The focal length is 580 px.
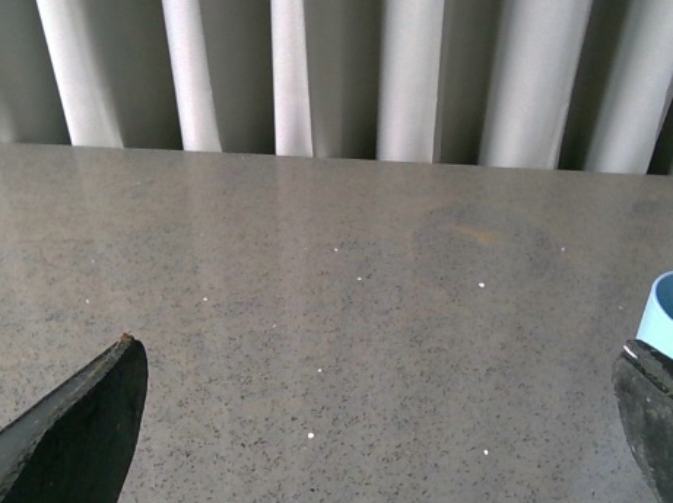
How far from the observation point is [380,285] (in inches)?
20.55

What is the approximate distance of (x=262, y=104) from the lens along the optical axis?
72.4 cm

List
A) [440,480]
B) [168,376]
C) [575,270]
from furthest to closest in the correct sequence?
[575,270], [168,376], [440,480]

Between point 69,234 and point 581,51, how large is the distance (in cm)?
58.6

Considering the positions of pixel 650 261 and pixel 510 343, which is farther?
pixel 650 261

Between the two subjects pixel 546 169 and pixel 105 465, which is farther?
pixel 546 169

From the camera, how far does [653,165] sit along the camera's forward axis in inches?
29.35

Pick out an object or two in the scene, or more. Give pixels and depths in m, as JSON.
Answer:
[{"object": "pleated pale curtain", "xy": [337, 8], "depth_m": 0.620}]

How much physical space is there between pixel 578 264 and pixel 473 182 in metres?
0.188

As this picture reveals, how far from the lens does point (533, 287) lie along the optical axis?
1.720 ft

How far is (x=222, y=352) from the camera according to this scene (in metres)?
0.443

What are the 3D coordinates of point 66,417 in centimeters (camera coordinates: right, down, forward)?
(-3.6, 2.2, 7.6)

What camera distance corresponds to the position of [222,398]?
0.404 metres

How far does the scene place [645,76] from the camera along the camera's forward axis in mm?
641

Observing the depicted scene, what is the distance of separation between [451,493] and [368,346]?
0.134 meters

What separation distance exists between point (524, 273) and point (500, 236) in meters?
0.066

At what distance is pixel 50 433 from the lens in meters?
0.073

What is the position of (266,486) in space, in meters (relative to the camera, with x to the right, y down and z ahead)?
(-0.042, 0.139, 0.348)
